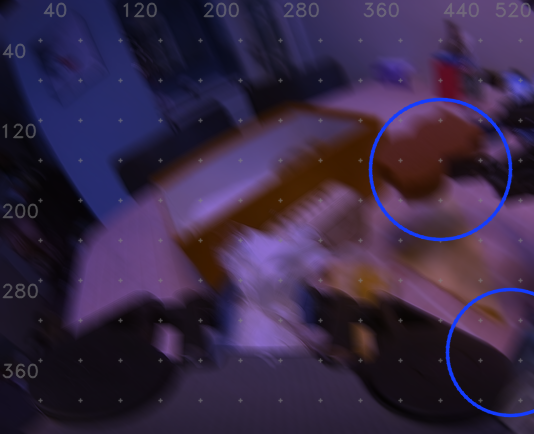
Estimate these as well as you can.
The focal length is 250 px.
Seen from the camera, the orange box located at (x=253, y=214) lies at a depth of 24 centimetres.
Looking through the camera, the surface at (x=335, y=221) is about 25 centimetres away.
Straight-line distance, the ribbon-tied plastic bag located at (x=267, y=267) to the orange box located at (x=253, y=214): 11 centimetres.
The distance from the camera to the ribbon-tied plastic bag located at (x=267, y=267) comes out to 14 centimetres.
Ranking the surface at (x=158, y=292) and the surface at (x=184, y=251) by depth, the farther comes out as the surface at (x=158, y=292).
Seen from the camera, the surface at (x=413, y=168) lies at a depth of 18 centimetres.
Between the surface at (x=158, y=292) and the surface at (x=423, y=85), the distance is 102 centimetres.
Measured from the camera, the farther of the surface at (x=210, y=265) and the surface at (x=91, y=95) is the surface at (x=91, y=95).
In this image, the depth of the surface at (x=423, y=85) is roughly 68 centimetres.
